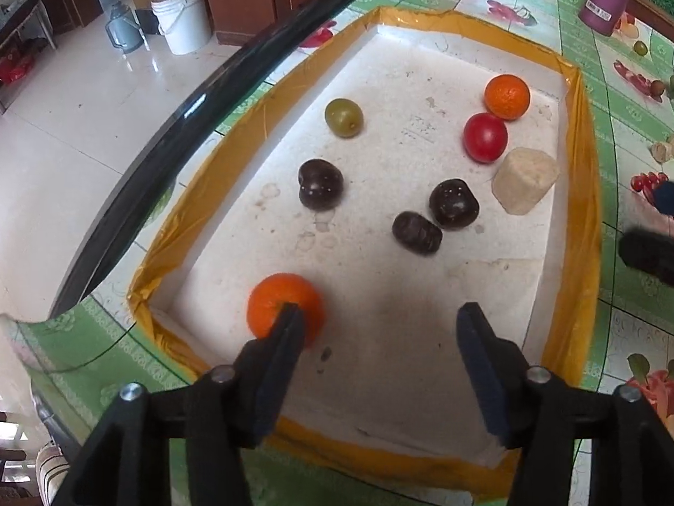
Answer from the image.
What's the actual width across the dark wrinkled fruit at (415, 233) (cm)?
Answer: 1.8 centimeters
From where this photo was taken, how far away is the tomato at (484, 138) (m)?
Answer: 0.191 meters
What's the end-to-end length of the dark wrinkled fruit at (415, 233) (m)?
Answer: 0.027 meters
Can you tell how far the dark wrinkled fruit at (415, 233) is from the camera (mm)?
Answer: 166 millimeters
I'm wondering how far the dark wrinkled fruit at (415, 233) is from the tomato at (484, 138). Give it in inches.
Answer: 3.1 inches
